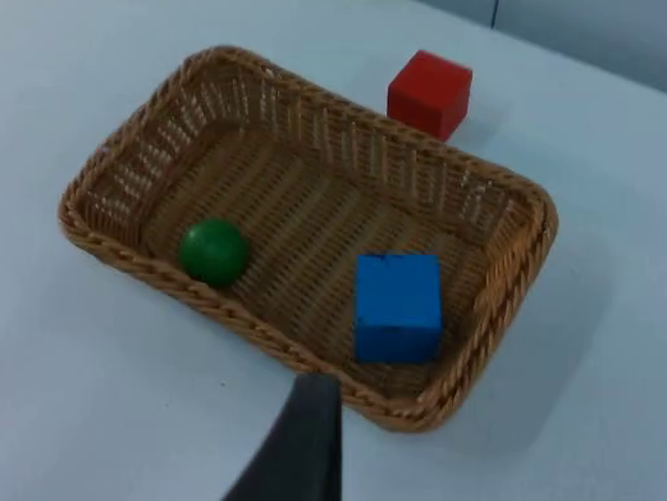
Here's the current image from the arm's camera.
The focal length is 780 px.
How about the blue cube at x=398, y=306, does it exceed 0.9 in across?
Answer: yes
Calculate the distance from the basket at x=124, y=254 to the blue cube at x=398, y=306. Give it in inches.
Answer: 6.8
The blue cube at x=398, y=306 is how far from the camera? Give it in inches.
Answer: 18.0
camera to the basket at x=124, y=254 distance pls
Give it in inches.
Answer: 19.2
